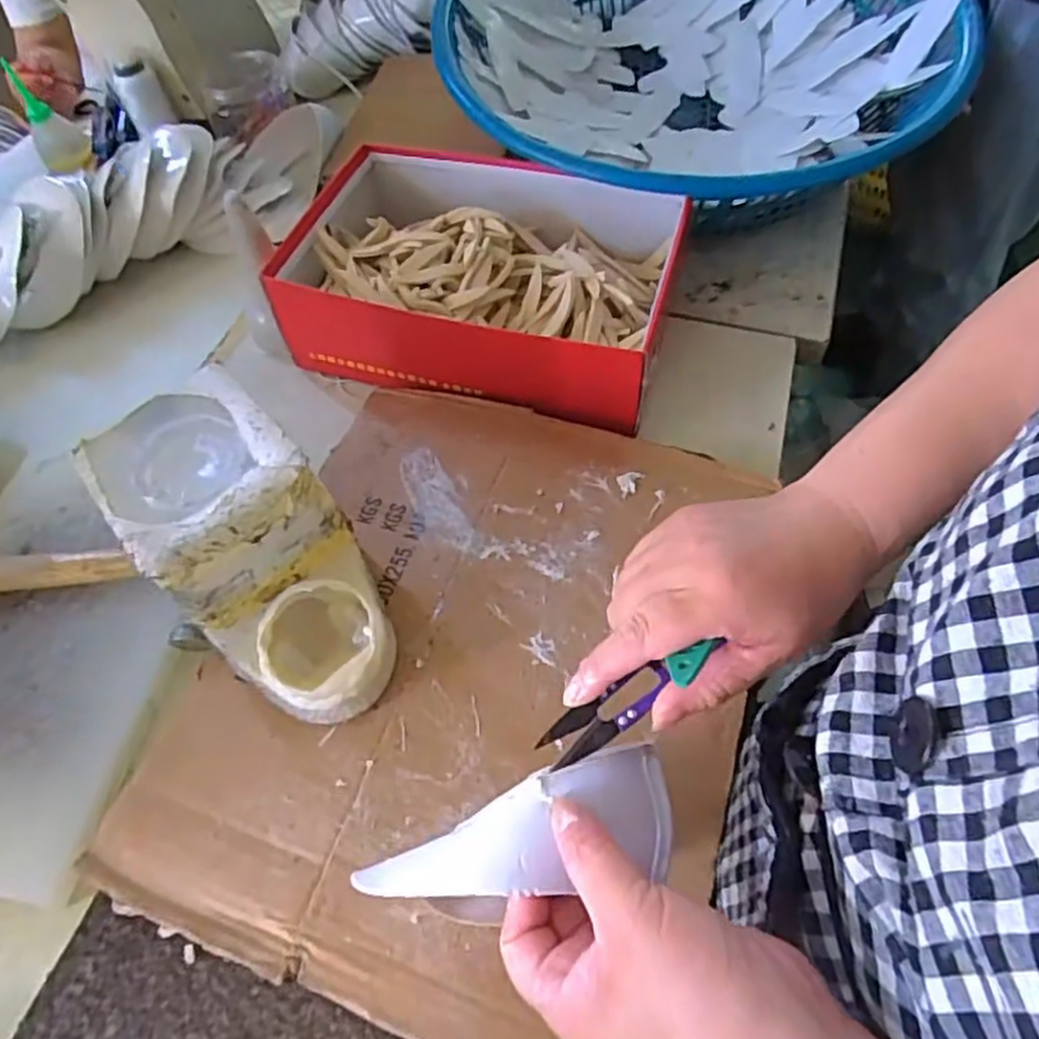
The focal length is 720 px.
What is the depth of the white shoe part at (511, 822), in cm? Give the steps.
Opposite edges: (349, 881), (670, 804)
Actual size ≈ 14.1 cm
Size in the image = √((670 − 349)² + (881 − 804)²) = 330 px
Depth = focal length × actual size / size in the image = 720 × 14.1 / 330 = 30.8 cm
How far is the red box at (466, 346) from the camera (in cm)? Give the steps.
Opposite edges: (276, 247), (661, 325)
Actual size ≈ 34.8 cm
Size in the image = √((661 − 276)² + (325 − 247)²) = 393 px
Depth = focal length × actual size / size in the image = 720 × 34.8 / 393 = 63.8 cm
